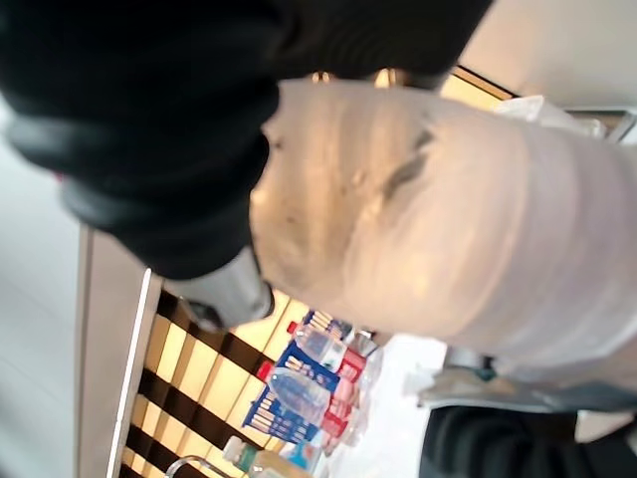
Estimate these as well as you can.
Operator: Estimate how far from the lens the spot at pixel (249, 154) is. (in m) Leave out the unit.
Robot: 0.060
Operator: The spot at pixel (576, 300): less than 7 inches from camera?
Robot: yes
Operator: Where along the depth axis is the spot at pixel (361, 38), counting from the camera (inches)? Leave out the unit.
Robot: 2.6
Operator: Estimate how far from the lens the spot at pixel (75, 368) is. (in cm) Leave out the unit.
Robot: 95.3
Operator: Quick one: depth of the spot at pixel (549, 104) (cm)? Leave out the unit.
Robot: 37.8
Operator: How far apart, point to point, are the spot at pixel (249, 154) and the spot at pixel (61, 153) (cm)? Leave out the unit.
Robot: 2.9
